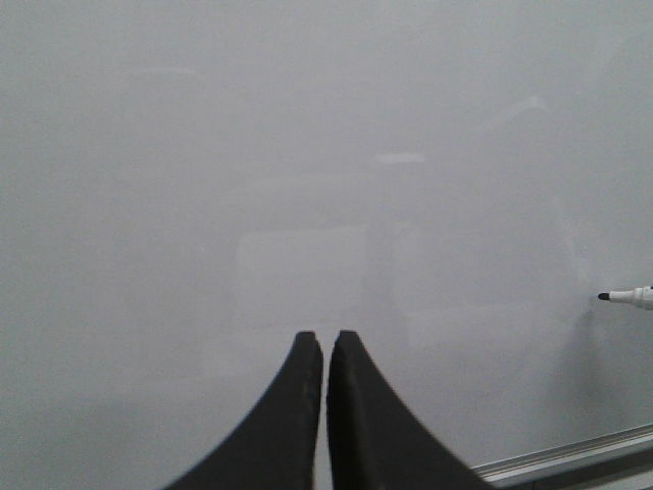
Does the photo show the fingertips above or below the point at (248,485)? above
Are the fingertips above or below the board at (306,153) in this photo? below
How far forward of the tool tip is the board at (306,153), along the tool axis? approximately 15.4 cm
